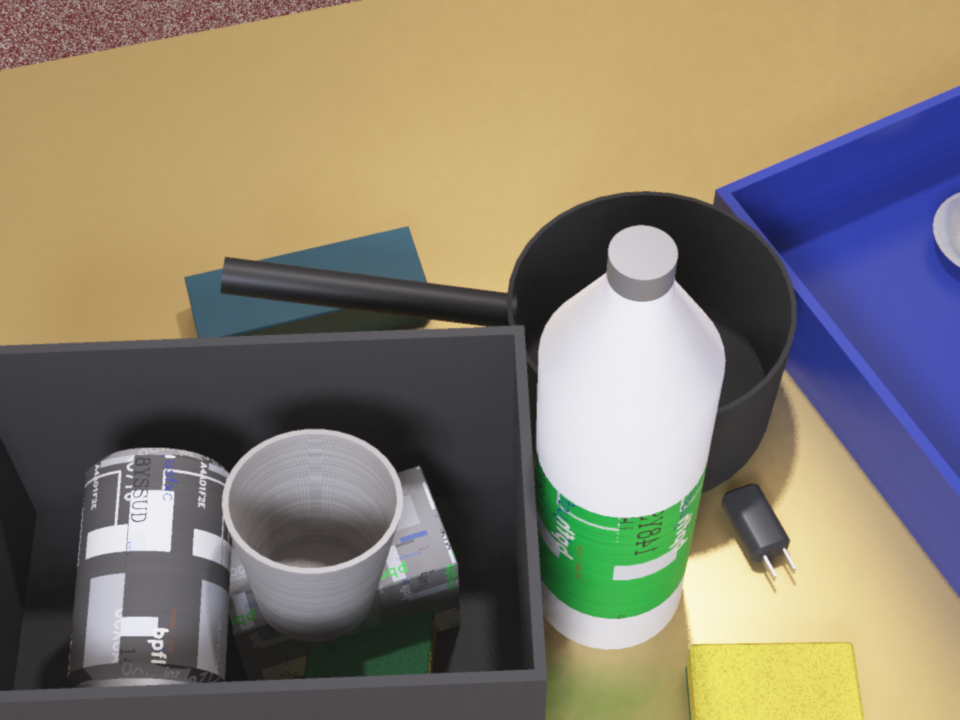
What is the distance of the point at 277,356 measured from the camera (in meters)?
0.868

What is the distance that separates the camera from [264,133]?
117.1cm

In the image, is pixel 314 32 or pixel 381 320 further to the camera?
pixel 314 32

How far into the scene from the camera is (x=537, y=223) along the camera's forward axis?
112.1 centimetres

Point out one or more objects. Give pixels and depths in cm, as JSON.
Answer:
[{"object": "jar", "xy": [151, 572], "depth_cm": 81.4}, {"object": "cup", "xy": [313, 525], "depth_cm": 87.8}]

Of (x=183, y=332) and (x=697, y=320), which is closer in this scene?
(x=697, y=320)

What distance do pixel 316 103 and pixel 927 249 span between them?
1.449 ft

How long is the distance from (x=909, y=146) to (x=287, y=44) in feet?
1.500

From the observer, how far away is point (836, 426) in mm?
1015

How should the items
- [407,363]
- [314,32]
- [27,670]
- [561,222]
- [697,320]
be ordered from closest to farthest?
1. [697,320]
2. [407,363]
3. [27,670]
4. [561,222]
5. [314,32]

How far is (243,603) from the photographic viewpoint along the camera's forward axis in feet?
2.864

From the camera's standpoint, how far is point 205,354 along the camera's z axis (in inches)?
34.03

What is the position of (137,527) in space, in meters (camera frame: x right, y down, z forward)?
(-0.172, 0.084, 0.823)

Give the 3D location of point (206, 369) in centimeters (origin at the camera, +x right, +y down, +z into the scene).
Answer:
(-14.6, 0.5, 87.6)

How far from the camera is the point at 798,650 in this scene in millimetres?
906

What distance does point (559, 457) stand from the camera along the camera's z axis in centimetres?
79.7

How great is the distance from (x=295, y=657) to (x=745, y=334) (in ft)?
1.181

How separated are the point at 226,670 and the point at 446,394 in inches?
8.03
